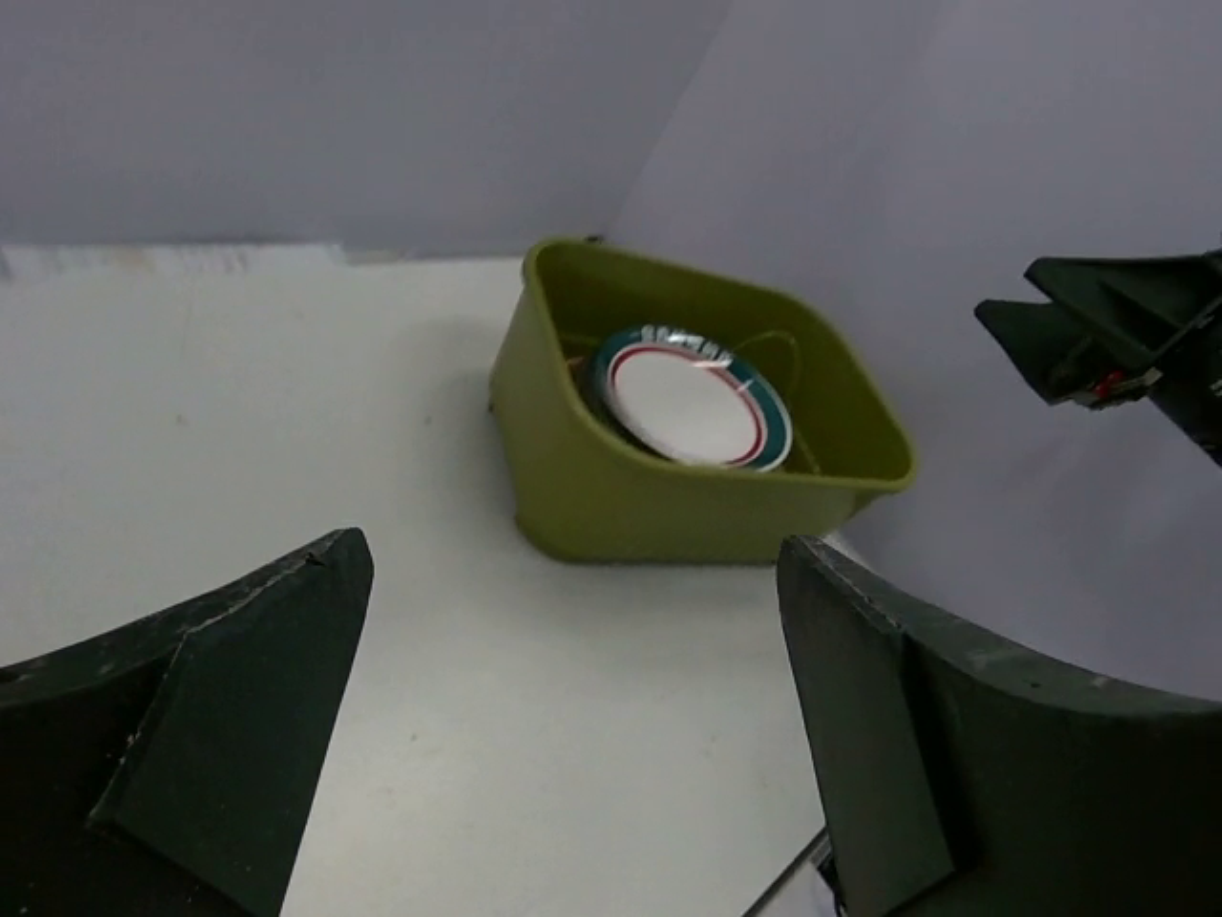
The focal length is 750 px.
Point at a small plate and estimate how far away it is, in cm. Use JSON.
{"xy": [697, 405], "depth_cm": 73.1}
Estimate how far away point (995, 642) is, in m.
0.090
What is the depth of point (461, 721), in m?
0.528
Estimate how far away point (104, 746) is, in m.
0.072
